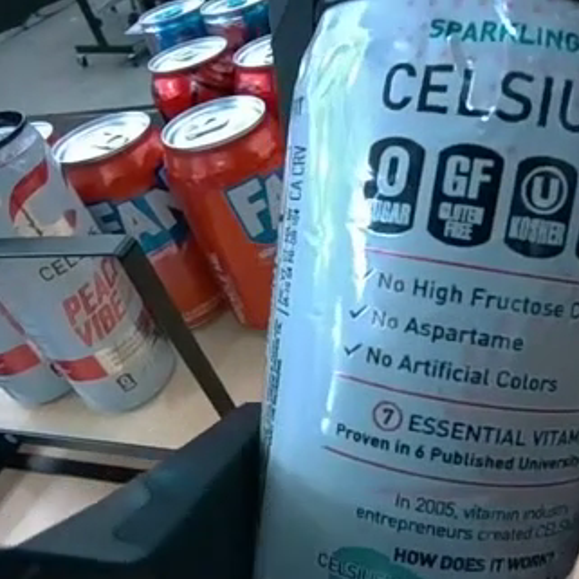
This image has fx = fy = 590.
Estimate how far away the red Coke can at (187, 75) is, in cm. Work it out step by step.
Actual size ≈ 5.6 cm
Edges: (151, 91), (231, 57)
Size in pixels = √((231 - 151)² + (91 - 57)²) = 87 px
Distance = focal length × actual size / size in pixels = 590 × 5.6 / 87 = 38.0 cm
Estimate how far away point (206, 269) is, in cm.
34.4
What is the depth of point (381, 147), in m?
0.069
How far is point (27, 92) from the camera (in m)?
3.787
